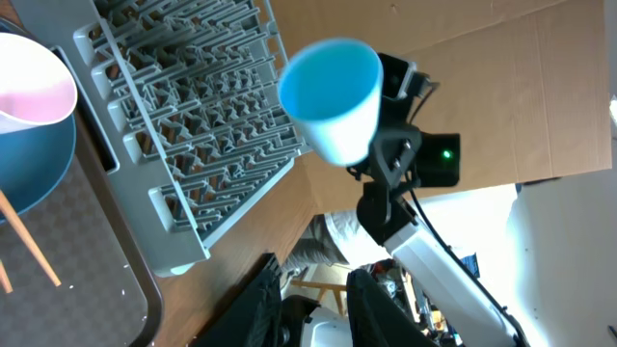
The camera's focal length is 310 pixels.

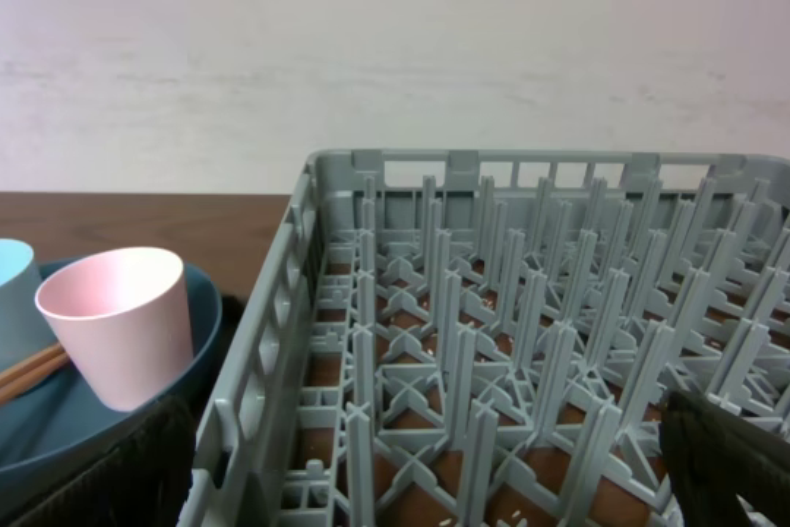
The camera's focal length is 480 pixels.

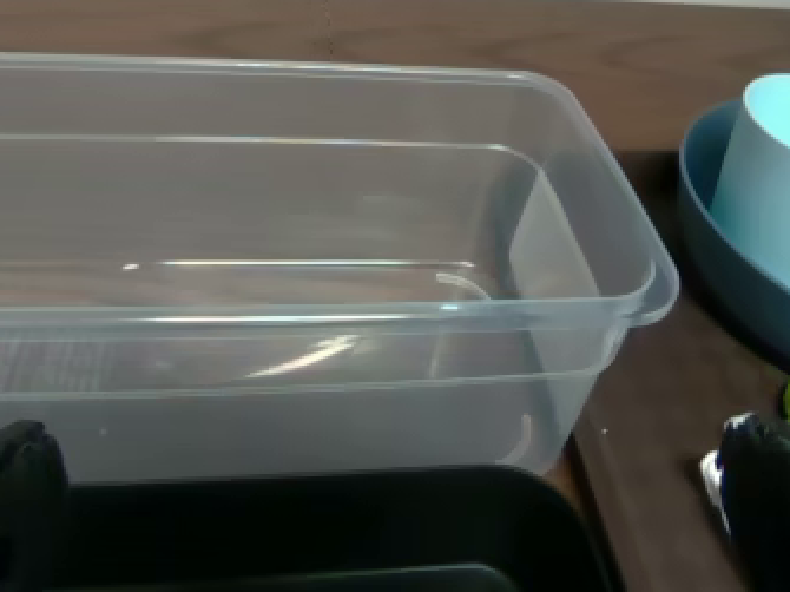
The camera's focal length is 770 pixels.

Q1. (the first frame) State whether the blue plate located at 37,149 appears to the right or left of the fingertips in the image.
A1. left

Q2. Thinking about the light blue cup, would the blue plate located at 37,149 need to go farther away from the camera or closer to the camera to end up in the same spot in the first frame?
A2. closer

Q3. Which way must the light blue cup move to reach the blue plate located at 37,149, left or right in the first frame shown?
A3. left

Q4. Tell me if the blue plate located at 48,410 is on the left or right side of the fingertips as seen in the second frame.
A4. left

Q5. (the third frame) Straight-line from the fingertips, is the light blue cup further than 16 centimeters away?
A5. yes

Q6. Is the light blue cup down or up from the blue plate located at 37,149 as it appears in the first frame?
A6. up

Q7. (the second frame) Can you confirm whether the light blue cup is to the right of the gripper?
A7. no

